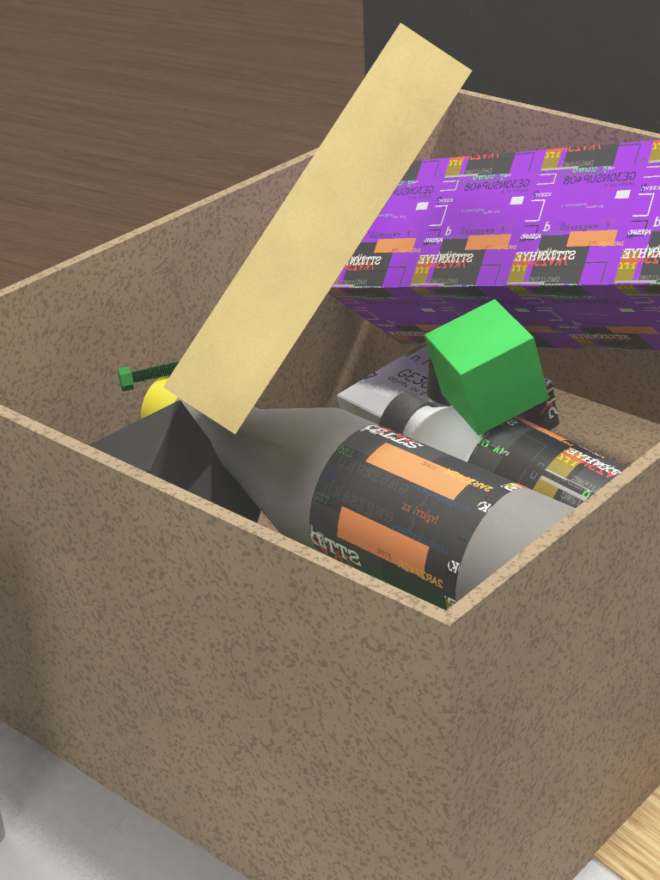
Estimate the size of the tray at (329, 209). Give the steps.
Physical span ≈ 16.1 cm
Edge pixels: (199, 410), (436, 47)
Span in pixels = √((436 − 199)² + (410 − 47)²) = 434 px
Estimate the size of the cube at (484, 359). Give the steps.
Physical span ≈ 5.1 cm
Edge pixels: (462, 315), (513, 416)
Span in pixels = √((513 − 462)² + (416 − 315)²) = 113 px
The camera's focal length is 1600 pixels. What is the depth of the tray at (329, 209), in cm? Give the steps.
Depth = focal length × physical span ÷ span in pixels = 1600 × 16.1 ÷ 434 = 59.4 cm
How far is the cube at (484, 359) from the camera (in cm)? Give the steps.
Depth = focal length × physical span ÷ span in pixels = 1600 × 5.1 ÷ 113 = 72.2 cm
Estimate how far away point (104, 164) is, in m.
3.31
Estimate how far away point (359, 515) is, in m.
0.64
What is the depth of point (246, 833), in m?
0.61
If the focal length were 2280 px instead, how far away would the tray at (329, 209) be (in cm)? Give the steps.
Depth = focal length × physical span ÷ span in pixels = 2280 × 16.1 ÷ 434 = 84.6 cm
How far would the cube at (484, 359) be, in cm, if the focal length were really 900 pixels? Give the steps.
Depth = focal length × physical span ÷ span in pixels = 900 × 5.1 ÷ 113 = 40.6 cm
